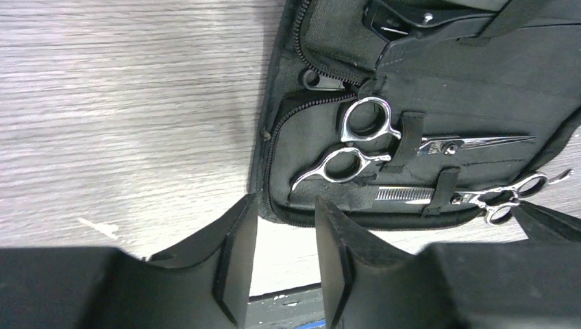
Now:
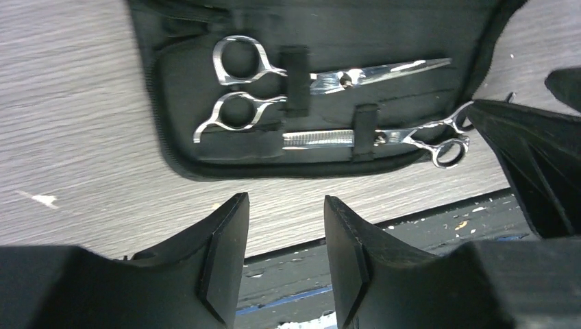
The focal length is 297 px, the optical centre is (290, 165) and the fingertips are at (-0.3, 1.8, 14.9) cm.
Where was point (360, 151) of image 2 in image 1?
[431, 206]
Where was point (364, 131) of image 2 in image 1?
[443, 190]
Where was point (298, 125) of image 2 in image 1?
[389, 180]
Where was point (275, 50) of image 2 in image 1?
[398, 113]
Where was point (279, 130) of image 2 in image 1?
[371, 183]
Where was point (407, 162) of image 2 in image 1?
[466, 219]
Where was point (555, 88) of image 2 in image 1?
out of view
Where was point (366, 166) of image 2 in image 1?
[433, 220]
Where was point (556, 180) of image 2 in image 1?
out of view
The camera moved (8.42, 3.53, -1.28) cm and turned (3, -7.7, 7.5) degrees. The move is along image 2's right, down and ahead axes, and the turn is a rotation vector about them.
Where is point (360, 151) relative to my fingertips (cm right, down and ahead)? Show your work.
Same point in image 1: (431, 206)
Lens distortion: small
Corrected for the turn = (431, 206) rotated by (-3, 7.7, -7.5) degrees = (491, 203)
Disparity in x = 491 - 360 = 131 px
Pixels from centre = 491 - 290 = 201 px
Depth = (focal length * move right - pixels from centre * move ahead) / disparity = (297 * 8.42 - 201 * (-1.28)) / 131 = (2500.74 - (-257.28)) / 131 = 2758.02 / 131 = 21.1 cm
Right of the camera = (x - centre x) * depth / focal length = (360 - 290) * 21.1 / 297 = 5.0 cm
Down from the camera = (y - centre y) * depth / focal length = (151 - 165) * 21.1 / 297 = -1.0 cm
From the fingertips = (right, down, depth) - fingertips = (5.0, -1.0, 21.1) - (-0.3, 1.8, 14.9) = (5.3, -2.8, 6.2) cm
Between the fingers? no
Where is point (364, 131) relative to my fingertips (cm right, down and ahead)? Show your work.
Same point in image 1: (443, 190)
Lens distortion: small
Corrected for the turn = (443, 190) rotated by (-3, 7.7, -7.5) degrees = (502, 184)
Disparity in x = 502 - 364 = 138 px
Pixels from centre = 502 - 290 = 212 px
Depth = (focal length * move right - pixels from centre * move ahead) / disparity = (297 * 8.42 - 212 * (-1.28)) / 138 = (2500.74 - (-271.36)) / 138 = 2772.1 / 138 = 20.1 cm
Right of the camera = (x - centre x) * depth / focal length = (364 - 290) * 20.1 / 297 = 5.0 cm
Down from the camera = (y - centre y) * depth / focal length = (131 - 165) * 20.1 / 297 = -2.3 cm
From the fingertips = (right, down, depth) - fingertips = (5.0, -2.3, 20.1) - (-0.3, 1.8, 14.9) = (5.3, -4.1, 5.2) cm
Between the fingers? no
